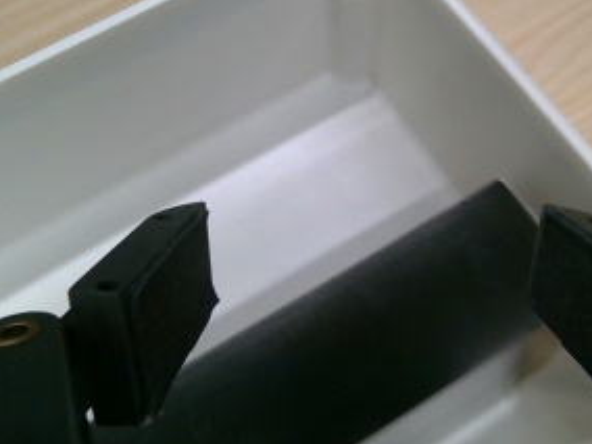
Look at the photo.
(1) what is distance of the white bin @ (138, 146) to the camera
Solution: 8.6 inches
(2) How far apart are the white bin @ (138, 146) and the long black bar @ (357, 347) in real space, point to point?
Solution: 5.5 inches
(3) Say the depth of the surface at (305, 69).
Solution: 9.0 inches
